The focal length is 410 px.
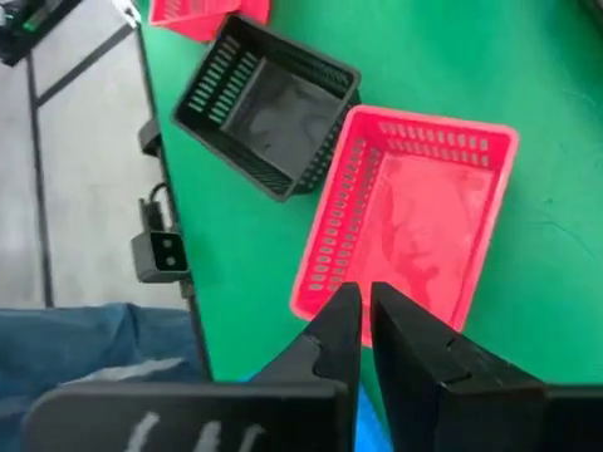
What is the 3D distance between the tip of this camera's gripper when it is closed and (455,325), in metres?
0.16

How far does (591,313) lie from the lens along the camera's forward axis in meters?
0.25

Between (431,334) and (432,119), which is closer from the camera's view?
(431,334)

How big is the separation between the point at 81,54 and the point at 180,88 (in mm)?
2212

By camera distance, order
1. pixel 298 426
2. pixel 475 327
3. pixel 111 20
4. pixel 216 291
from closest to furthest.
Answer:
pixel 298 426
pixel 475 327
pixel 216 291
pixel 111 20

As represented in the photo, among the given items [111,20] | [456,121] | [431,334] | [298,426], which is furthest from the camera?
[111,20]

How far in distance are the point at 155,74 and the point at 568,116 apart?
0.42 m

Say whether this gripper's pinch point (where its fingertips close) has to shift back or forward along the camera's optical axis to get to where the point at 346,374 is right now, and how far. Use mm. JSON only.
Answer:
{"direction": "back", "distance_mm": 49}

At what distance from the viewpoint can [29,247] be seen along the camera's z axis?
7.453 ft

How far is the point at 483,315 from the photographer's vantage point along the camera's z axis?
0.911ft

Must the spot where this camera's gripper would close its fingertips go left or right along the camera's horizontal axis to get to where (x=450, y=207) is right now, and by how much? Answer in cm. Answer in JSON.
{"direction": "right", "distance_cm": 9.4}

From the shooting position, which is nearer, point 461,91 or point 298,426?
point 298,426

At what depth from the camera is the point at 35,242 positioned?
2247 mm

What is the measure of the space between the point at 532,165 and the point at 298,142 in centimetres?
19.0

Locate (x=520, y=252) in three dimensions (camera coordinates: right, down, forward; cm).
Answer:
(15.0, 1.8, 27.1)

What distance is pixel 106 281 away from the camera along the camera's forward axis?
1875mm

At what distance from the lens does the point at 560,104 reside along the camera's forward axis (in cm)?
26.9

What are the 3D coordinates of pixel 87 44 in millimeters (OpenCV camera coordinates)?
(-1143, -971, 2230)

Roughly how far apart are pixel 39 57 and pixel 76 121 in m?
0.65

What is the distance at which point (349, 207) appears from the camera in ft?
1.01

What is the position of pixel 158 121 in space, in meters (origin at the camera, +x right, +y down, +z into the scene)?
(-0.160, -0.118, 0.468)

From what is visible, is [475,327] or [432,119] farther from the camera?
[475,327]

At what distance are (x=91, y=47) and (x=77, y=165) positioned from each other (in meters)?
0.64

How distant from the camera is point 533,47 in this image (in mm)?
282

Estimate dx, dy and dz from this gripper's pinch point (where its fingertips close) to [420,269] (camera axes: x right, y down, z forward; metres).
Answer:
(0.073, 0.013, 0.194)

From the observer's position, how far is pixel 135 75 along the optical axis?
6.420 ft

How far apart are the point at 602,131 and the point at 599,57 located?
0.05 metres
